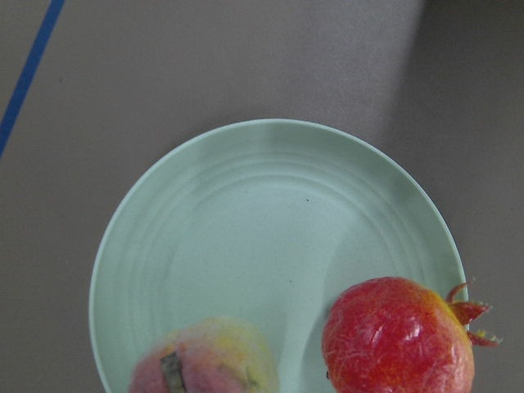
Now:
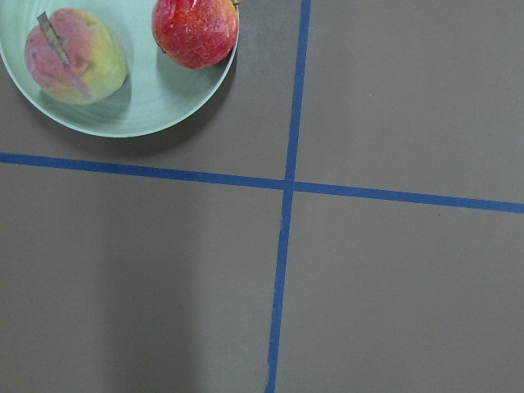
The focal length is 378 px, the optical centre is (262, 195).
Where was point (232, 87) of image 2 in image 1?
out of view
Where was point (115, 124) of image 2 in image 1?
out of view
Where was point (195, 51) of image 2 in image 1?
out of view
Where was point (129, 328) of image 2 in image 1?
out of view
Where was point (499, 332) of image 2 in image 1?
out of view
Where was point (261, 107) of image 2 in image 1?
out of view
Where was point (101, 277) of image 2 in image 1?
out of view
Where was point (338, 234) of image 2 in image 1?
out of view
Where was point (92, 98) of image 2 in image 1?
out of view
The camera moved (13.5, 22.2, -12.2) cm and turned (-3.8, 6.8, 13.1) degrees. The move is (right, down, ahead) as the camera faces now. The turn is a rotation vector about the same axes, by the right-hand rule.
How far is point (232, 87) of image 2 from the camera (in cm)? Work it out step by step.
In image 1: out of view, so can't triangulate
Depth by eye ≈ 39.8 cm
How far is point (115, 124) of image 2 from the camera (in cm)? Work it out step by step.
In image 1: out of view, so can't triangulate
Depth by eye ≈ 37.2 cm
